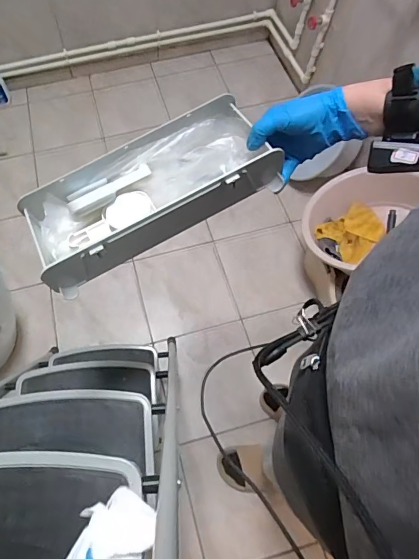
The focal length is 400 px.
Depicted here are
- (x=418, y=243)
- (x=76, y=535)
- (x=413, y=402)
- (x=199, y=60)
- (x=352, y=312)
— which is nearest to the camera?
(x=413, y=402)

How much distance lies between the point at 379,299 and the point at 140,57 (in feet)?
5.33

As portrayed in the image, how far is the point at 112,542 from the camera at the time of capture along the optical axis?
37.3cm

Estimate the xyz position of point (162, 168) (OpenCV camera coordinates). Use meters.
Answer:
(-0.061, -0.143, 0.496)

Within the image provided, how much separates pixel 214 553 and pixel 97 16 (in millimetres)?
1742

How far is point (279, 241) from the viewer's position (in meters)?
1.49

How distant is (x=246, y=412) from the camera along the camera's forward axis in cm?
144.9

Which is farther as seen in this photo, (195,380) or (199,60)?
(199,60)

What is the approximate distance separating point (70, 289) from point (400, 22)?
129.6 cm

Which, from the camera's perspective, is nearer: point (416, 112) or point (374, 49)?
point (416, 112)

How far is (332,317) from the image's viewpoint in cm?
39.7

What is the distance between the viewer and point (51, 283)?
46.4 cm

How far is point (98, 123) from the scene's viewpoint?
64.91 inches

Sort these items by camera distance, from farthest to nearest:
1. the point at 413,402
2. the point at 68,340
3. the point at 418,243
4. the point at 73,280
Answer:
1. the point at 68,340
2. the point at 73,280
3. the point at 418,243
4. the point at 413,402

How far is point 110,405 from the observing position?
654 mm

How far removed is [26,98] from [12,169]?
364mm

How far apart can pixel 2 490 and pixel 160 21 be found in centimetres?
160.3

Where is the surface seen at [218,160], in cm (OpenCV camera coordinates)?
(1.1, -15.7, 51.5)

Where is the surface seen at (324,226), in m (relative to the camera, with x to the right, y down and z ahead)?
(0.342, -0.167, 1.254)

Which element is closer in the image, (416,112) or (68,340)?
(416,112)

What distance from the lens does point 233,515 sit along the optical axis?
120.4 cm

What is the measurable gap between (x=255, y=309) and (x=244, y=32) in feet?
3.83

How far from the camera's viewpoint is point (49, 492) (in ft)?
1.32
